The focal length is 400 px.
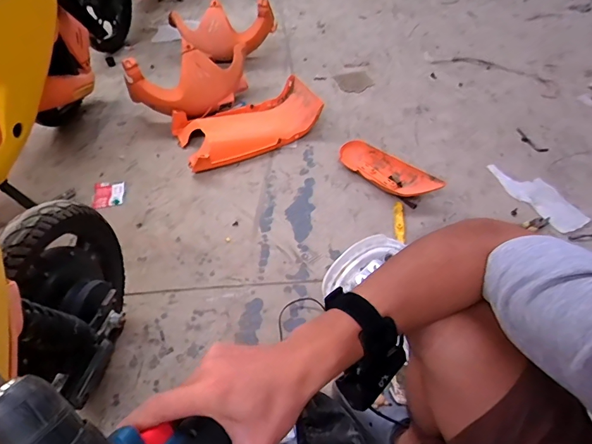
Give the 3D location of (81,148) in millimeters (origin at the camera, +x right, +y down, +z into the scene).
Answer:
(-736, -251, 1367)

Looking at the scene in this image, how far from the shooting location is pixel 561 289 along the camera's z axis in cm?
29.0

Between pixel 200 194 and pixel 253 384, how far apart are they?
94.1 centimetres

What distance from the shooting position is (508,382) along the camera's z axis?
355 millimetres

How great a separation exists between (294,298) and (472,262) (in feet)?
1.982

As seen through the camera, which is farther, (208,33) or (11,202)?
(208,33)

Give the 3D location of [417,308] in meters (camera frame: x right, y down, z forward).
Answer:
(0.108, 0.077, 0.356)

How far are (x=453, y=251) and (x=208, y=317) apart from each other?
2.185 feet

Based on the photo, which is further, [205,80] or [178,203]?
[205,80]

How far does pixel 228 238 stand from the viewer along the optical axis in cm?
106.1

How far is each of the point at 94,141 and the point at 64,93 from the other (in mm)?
231

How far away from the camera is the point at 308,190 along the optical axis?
3.864 ft

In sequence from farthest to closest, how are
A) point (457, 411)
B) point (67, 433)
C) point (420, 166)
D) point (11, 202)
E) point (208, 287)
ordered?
1. point (420, 166)
2. point (11, 202)
3. point (208, 287)
4. point (457, 411)
5. point (67, 433)

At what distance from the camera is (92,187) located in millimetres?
1205

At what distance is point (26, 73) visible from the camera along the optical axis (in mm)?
1039

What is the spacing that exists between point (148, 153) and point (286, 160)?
46.8 cm

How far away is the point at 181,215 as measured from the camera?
1110 mm

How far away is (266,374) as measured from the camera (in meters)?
0.306

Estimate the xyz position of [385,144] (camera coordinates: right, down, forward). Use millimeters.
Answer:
(305, -264, 1356)

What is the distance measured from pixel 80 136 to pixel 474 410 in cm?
146.8

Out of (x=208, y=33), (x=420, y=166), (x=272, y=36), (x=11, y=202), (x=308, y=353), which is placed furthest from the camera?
(x=272, y=36)

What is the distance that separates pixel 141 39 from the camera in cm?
196.4

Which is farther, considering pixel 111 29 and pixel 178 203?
pixel 111 29
